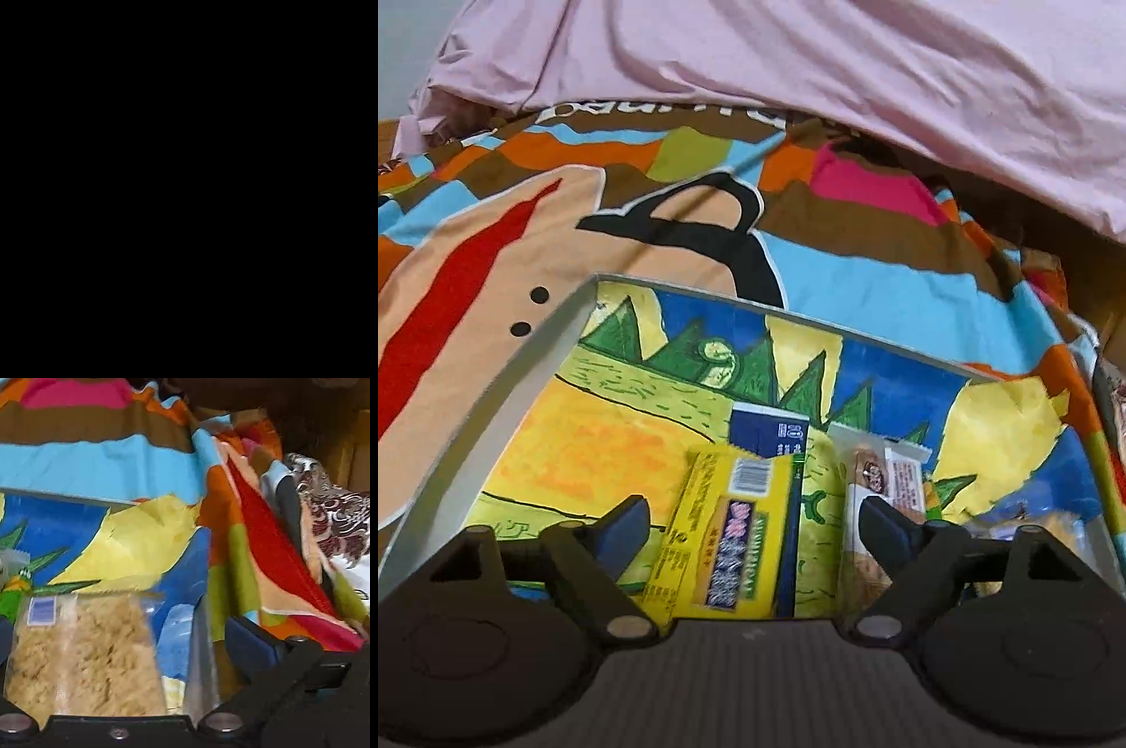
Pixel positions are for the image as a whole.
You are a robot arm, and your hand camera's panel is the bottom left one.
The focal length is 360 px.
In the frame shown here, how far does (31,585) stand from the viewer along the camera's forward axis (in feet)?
0.798

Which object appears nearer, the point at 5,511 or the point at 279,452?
the point at 5,511

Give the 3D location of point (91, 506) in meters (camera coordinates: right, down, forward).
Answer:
(-0.084, -0.051, 0.311)

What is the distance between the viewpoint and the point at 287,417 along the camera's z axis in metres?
0.639

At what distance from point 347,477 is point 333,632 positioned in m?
0.437

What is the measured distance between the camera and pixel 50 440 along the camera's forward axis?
0.375 metres

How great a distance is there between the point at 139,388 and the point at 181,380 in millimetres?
85

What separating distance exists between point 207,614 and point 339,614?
0.099 m

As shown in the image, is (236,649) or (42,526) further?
(42,526)

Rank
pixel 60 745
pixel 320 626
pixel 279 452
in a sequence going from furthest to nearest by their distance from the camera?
pixel 279 452
pixel 320 626
pixel 60 745

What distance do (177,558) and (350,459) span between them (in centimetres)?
42.0

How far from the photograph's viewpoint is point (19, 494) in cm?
30.3

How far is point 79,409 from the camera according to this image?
1.317 feet

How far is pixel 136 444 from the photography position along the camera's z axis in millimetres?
376

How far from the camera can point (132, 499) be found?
0.344 meters

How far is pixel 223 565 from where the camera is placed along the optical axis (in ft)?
0.804

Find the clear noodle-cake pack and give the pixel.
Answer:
(86, 653)

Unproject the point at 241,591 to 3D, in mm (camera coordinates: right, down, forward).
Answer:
(35, 18, 223)
